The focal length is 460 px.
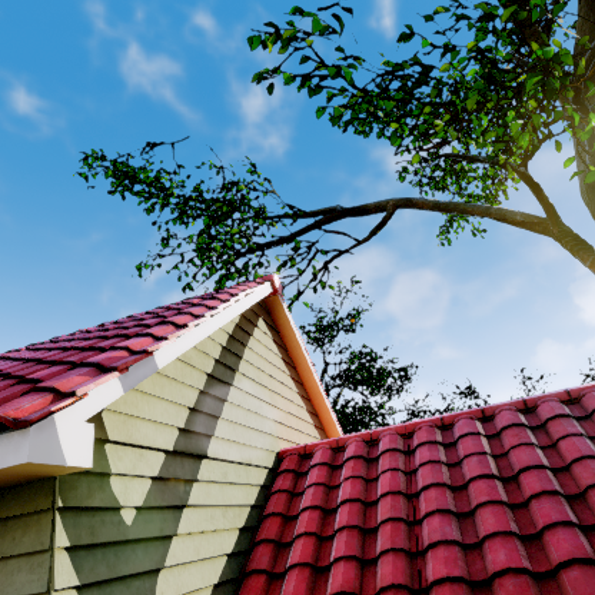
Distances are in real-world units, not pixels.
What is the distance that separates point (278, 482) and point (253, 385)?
56.1 inches

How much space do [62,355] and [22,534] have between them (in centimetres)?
218

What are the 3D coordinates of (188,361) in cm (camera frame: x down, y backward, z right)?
(74, -514, -119)

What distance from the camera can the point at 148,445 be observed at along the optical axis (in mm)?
4065

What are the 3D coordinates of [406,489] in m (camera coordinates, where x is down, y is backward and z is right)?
(2.30, -5.10, 1.30)

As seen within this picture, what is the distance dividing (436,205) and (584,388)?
31.5ft

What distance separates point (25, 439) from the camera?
273cm

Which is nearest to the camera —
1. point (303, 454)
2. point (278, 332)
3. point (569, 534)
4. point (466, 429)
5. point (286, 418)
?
point (569, 534)

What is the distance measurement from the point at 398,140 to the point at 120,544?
8740 mm

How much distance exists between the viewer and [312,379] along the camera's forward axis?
8.85m

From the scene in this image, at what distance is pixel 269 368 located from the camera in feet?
24.4

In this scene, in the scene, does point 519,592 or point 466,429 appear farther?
point 466,429

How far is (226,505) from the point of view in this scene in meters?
5.00

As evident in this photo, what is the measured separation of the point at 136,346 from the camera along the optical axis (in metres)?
4.11

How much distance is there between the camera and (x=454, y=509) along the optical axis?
14.9ft

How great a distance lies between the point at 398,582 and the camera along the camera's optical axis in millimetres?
3882

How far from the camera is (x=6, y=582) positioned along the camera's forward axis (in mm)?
2935

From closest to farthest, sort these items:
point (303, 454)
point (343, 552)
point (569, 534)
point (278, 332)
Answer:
point (569, 534)
point (343, 552)
point (303, 454)
point (278, 332)

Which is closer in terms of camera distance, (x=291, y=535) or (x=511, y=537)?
(x=511, y=537)

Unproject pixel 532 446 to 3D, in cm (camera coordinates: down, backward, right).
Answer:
(177, -496, 276)

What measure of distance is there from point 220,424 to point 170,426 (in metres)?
1.01

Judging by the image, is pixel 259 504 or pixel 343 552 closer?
pixel 343 552

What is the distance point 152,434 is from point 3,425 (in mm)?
1329
